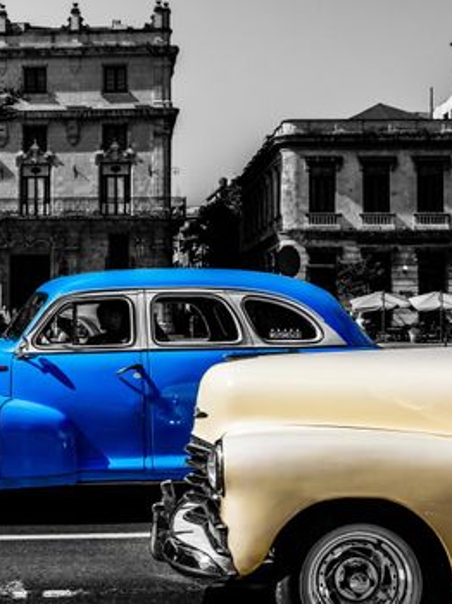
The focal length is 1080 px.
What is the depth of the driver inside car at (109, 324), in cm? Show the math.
Edges: (109, 299), (109, 344)
Physical size ~ 30.3 cm
Apparent size = 344 - 299 = 45 px
Distance = focal length * physical size / apparent size = 1080 * 30.3 / 45 = 727.2 cm
